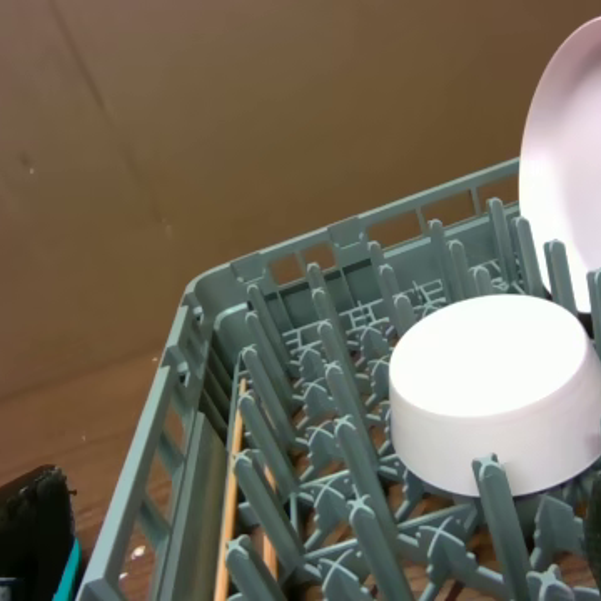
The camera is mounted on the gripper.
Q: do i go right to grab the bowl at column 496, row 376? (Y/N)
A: Y
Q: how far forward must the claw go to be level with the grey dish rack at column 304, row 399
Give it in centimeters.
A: 26.2 centimeters
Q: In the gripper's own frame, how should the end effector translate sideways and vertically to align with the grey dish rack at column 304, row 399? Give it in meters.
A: 0.019 meters to the left / 0.163 meters down
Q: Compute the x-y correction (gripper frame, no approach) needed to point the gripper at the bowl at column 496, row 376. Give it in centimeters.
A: 7.8 centimeters to the right / 6.6 centimeters down
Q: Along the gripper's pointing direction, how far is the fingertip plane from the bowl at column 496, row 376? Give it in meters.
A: 0.143 meters
